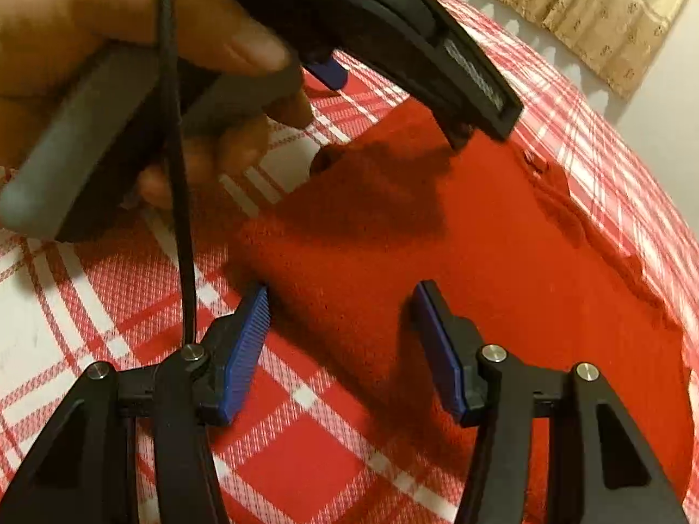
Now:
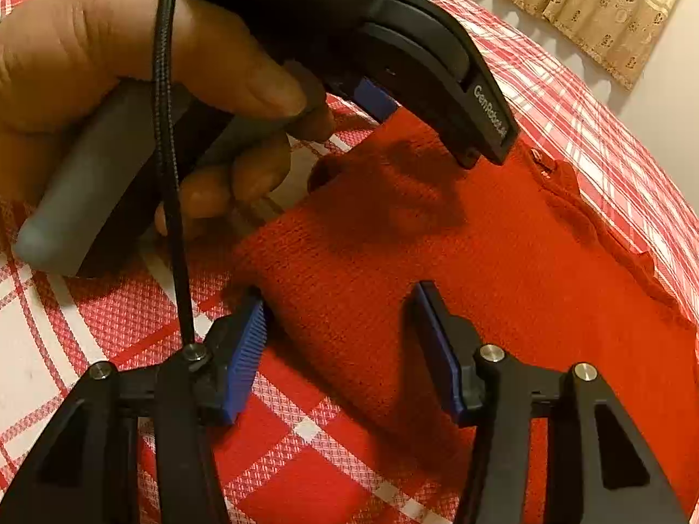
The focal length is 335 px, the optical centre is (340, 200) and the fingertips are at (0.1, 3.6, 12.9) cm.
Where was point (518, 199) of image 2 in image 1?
[510, 196]
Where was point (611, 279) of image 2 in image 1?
[600, 278]
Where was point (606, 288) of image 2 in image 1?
[597, 284]
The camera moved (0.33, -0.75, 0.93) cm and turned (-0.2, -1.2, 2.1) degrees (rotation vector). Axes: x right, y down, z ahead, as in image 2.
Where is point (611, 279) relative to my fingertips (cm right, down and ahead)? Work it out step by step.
In image 1: (600, 278)
Lens distortion: too large to triangulate
Depth ~ 18.6 cm
Right of the camera ~ 20.4 cm
Down from the camera ~ 5.9 cm
From the fingertips = (right, down, depth) - fingertips = (20.4, 5.9, 18.6) - (0.1, 3.6, 12.9) = (20.3, 2.3, 5.7) cm
Would closing now pinch that exact spot? no
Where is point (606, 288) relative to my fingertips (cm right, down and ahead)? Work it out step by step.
In image 1: (597, 284)
Lens distortion: too large to triangulate
Depth ~ 17.5 cm
Right of the camera ~ 18.8 cm
Down from the camera ~ 6.2 cm
From the fingertips = (right, down, depth) - fingertips = (18.8, 6.2, 17.5) - (0.1, 3.6, 12.9) = (18.7, 2.6, 4.6) cm
Would closing now pinch that exact spot? no
